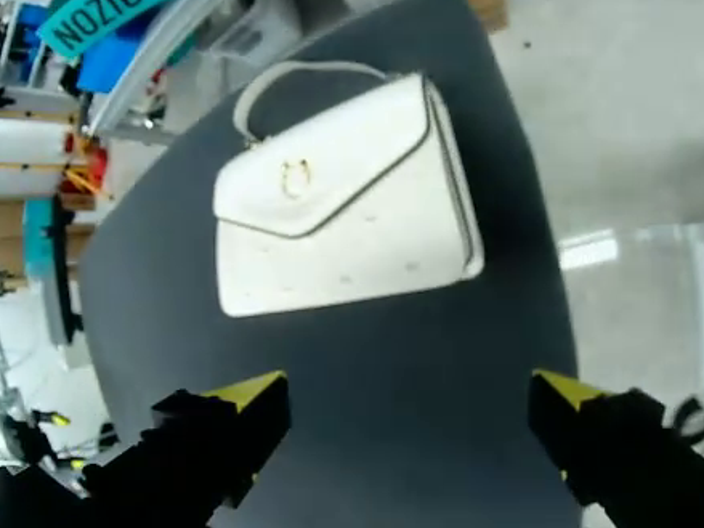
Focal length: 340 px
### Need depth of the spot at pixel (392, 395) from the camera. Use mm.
264

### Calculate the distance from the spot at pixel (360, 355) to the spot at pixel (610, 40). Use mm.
1072

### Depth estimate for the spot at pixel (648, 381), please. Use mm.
649

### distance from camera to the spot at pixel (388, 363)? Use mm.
263

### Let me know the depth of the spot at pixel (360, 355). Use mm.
277

